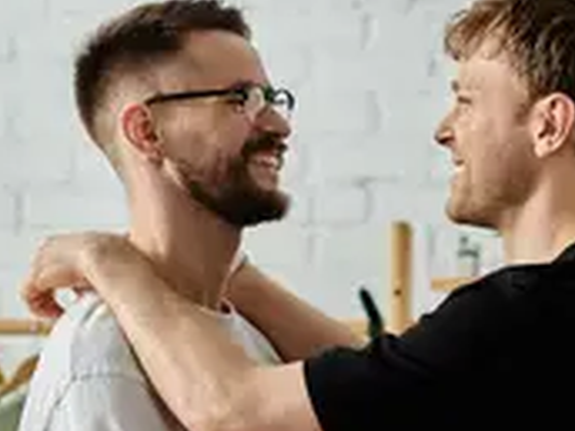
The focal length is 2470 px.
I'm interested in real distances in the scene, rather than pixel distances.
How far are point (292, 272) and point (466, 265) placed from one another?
336 mm

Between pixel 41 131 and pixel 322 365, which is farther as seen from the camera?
pixel 41 131

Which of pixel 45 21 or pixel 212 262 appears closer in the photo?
pixel 212 262

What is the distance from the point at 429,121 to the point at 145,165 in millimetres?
1975

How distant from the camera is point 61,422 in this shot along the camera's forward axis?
2.22m

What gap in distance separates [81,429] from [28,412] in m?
0.11

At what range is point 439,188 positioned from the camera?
435 centimetres

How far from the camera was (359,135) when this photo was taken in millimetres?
4404

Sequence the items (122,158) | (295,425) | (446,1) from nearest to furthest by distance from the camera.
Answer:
(295,425) → (122,158) → (446,1)

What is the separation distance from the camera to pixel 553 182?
2169mm

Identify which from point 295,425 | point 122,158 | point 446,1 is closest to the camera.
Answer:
point 295,425

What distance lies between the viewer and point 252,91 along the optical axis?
7.91 feet

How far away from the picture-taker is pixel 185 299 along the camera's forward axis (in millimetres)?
2400

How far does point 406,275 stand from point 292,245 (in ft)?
1.48

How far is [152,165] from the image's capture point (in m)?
2.42

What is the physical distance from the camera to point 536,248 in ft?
7.14

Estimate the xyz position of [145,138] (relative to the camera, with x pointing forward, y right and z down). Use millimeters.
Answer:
(2414, -138, -75)

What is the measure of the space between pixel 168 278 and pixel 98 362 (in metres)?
0.22

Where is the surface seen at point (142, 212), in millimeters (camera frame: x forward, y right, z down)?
(2444, -143, -3)

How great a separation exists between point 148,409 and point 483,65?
1.41 feet

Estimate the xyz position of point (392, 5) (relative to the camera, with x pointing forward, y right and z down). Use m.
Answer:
(4.39, 0.19, -0.37)

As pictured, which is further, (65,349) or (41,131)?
(41,131)

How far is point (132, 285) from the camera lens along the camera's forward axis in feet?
7.43
